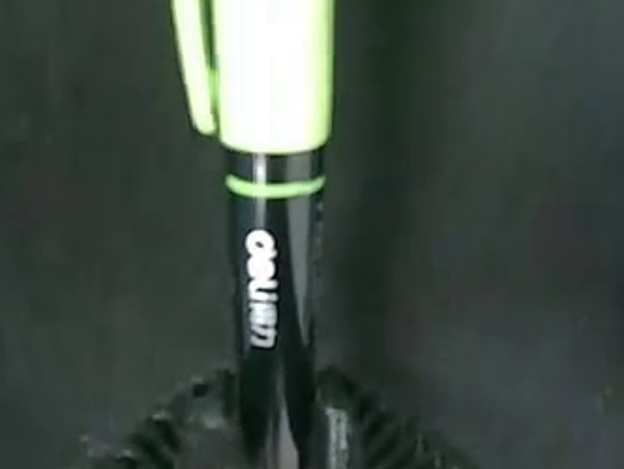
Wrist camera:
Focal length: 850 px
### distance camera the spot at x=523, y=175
13.0 centimetres.

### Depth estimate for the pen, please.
10.5 centimetres.

